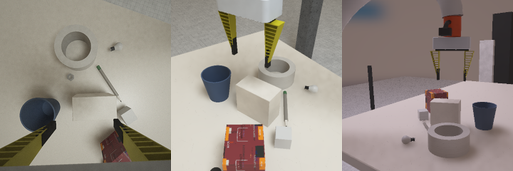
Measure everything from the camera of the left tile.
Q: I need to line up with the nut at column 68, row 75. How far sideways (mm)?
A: 56 to the left
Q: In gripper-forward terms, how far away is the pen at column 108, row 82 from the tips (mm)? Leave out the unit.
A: 149
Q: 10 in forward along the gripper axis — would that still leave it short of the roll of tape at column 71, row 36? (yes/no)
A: No.
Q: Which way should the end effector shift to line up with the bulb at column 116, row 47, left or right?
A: right
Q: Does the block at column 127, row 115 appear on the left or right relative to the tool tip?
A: right
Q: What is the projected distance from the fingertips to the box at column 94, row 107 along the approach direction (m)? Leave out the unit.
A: 0.070
